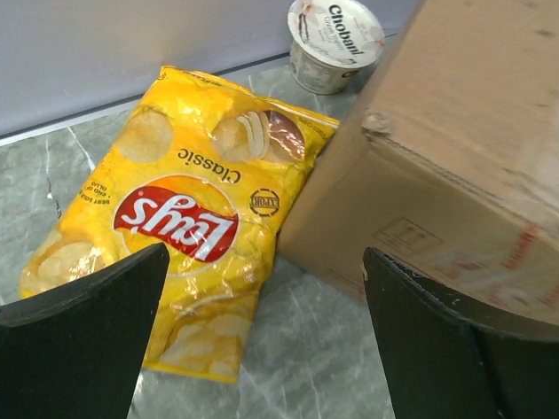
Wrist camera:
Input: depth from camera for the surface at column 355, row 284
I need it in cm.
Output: 25 cm
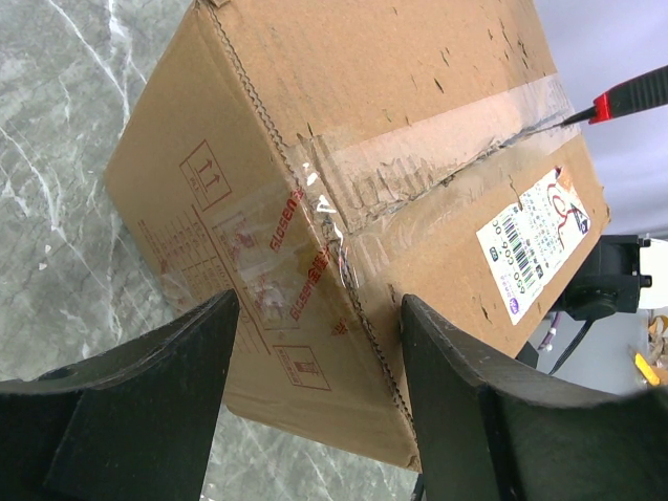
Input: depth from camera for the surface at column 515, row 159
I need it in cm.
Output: 22 cm
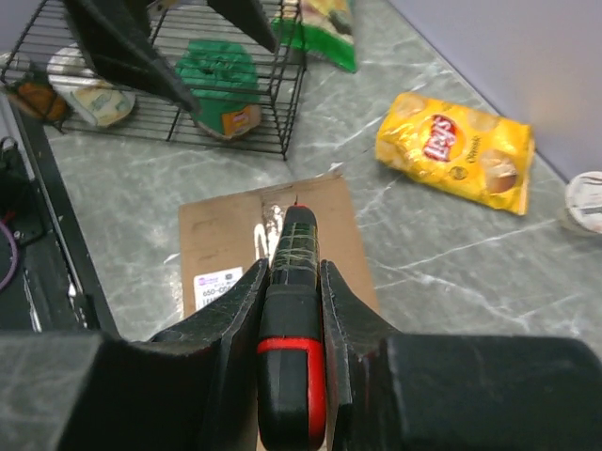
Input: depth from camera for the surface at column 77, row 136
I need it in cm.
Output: 68 cm
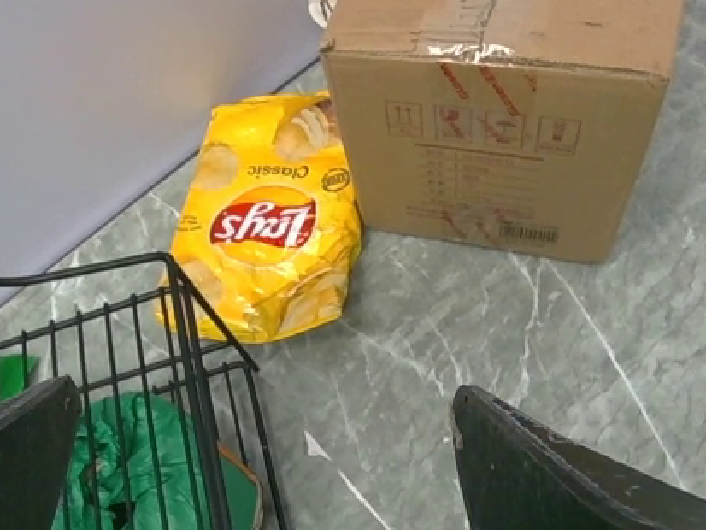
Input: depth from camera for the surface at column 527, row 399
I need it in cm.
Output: 46 cm
